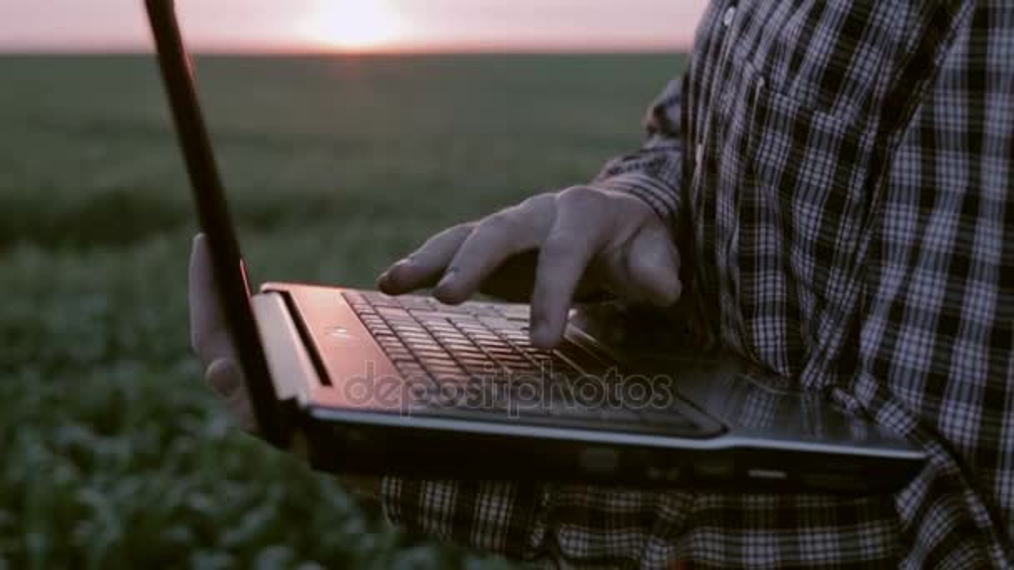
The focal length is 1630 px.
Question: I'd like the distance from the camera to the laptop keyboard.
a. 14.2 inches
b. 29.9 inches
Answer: b. 29.9 inches

